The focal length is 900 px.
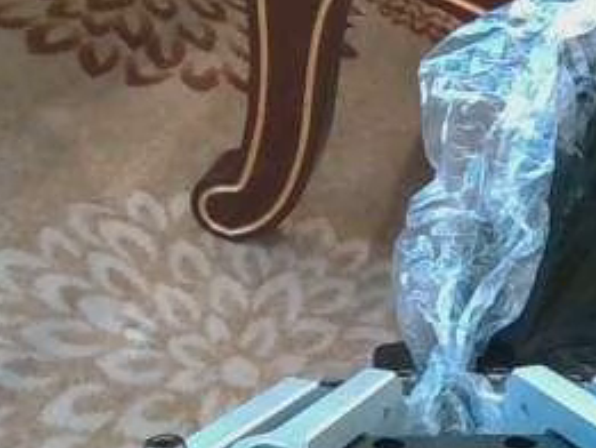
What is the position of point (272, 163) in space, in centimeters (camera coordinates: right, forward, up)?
(-2.1, 79.6, 5.4)

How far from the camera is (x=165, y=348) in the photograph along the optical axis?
2.448ft

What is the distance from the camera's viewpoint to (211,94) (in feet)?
3.35

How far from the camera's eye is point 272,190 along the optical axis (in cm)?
81.2

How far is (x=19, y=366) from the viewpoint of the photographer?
2.281 ft

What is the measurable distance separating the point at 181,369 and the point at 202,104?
0.36 metres

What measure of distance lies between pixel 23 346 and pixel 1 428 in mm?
74

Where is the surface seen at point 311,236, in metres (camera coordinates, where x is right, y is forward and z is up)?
(0.015, 0.894, -0.011)

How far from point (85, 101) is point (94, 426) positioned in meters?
0.39

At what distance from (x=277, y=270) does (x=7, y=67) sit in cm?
36.1

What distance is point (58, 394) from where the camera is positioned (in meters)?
0.69

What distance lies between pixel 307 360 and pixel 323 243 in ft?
0.49

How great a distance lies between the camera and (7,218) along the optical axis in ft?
2.62

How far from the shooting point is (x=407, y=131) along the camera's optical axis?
3.563ft

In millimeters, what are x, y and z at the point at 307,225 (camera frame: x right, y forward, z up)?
(10, 908, 0)

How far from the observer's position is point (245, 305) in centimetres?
80.3

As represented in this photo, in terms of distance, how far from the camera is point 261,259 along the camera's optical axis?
2.797ft

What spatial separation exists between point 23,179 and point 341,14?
334mm
